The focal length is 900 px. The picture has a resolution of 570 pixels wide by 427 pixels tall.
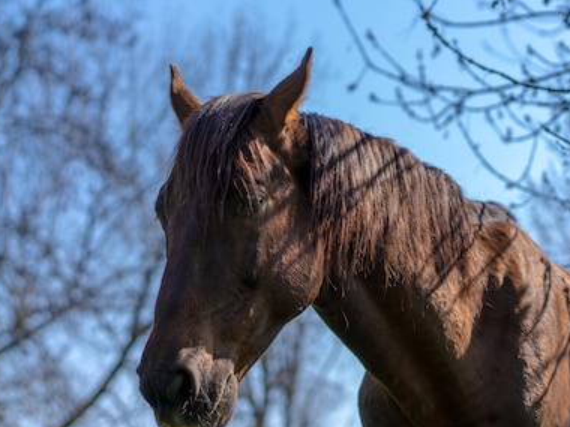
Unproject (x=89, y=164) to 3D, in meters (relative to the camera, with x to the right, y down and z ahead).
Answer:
(-2.63, -0.67, 12.36)

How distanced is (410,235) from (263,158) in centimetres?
64

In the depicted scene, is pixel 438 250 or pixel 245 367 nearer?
pixel 245 367

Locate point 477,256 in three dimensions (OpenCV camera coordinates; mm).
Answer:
(717, 162, 3298)

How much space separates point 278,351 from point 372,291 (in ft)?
60.1

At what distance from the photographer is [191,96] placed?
327cm

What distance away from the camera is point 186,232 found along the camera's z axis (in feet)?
8.45

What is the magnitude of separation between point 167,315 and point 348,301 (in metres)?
0.69

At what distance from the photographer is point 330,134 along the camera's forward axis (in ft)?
9.53

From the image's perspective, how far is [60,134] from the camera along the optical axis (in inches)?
474

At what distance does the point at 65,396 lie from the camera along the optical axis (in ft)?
39.5

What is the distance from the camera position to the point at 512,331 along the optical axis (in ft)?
10.4

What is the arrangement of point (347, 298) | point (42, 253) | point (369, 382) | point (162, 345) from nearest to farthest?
point (162, 345)
point (347, 298)
point (369, 382)
point (42, 253)

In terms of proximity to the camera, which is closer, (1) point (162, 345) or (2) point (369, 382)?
(1) point (162, 345)

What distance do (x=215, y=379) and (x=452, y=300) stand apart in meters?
1.01

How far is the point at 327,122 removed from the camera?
2960mm

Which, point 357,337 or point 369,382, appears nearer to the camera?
point 357,337

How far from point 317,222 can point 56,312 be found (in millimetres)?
9699

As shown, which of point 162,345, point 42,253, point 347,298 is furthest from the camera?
point 42,253

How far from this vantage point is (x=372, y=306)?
297cm

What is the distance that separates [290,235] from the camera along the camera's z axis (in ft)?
8.77

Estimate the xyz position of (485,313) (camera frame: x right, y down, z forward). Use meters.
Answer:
(0.73, 0.37, 3.23)

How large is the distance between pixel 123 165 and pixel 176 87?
32.1 feet
